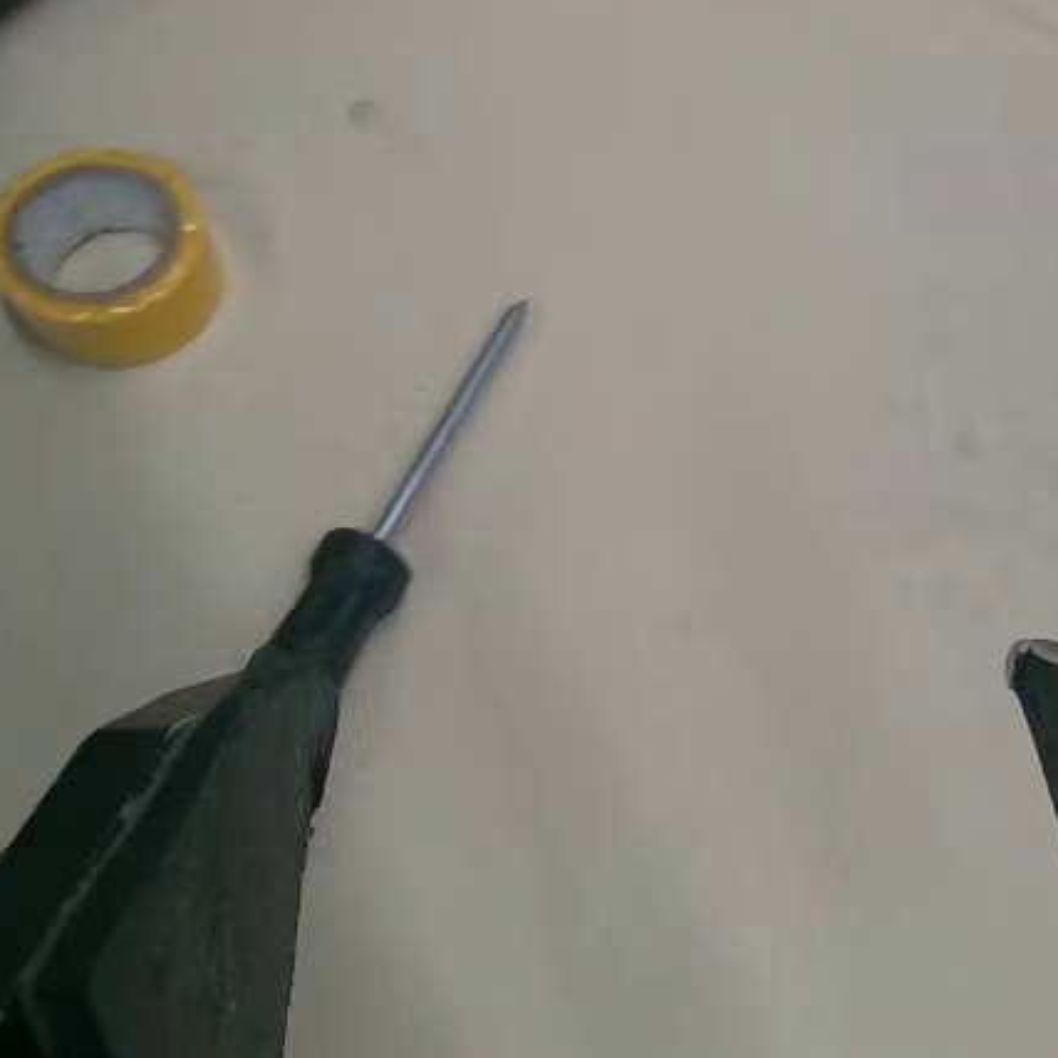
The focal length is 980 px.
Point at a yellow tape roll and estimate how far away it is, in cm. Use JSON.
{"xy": [70, 199], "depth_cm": 22.0}
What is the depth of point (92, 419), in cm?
21.3
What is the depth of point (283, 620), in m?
0.20
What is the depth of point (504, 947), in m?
0.18
